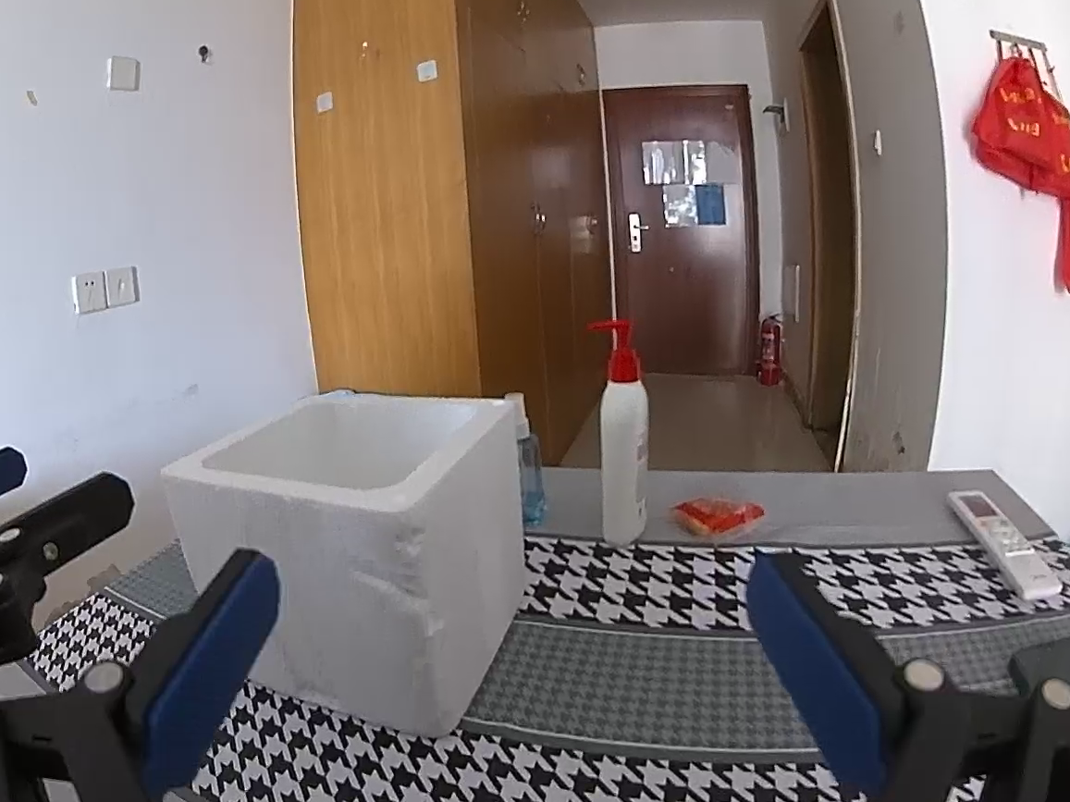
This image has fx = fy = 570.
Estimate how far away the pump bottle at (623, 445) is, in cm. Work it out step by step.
True size: about 19.9 cm
Edge pixels: (616, 318), (629, 543)
Apparent size = sqrt((629 - 616)^2 + (543 - 318)^2) = 225 px
Depth = focal length * true size / apparent size = 570 * 19.9 / 225 = 50.4 cm
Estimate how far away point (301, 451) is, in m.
0.41
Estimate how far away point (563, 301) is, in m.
2.55
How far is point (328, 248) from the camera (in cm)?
166.0
